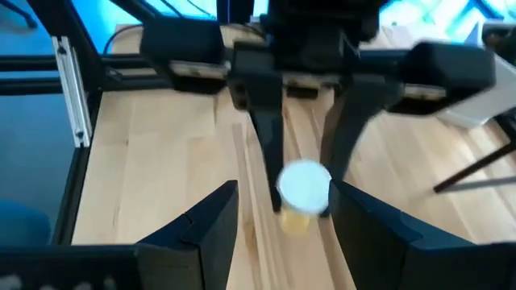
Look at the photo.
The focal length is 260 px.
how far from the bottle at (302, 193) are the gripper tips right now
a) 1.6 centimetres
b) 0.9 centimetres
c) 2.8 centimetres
c)
